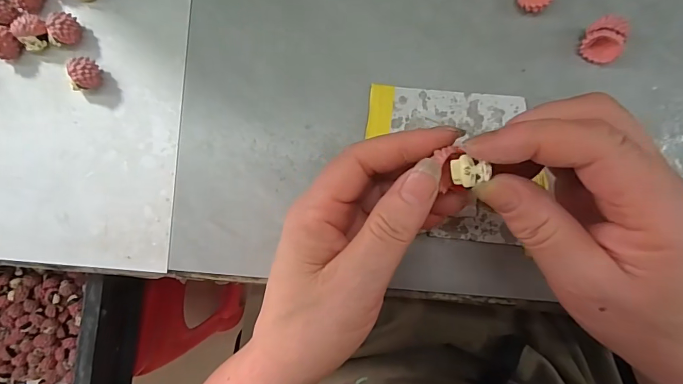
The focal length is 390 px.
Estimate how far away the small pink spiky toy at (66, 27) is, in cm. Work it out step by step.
Edge pixels: (46, 29), (83, 29)
True size ≈ 2.4 cm
Size in pixels = 83 - 46 = 37 px
Depth = focal length × true size / size in pixels = 390 × 2.4 / 37 = 25.3 cm
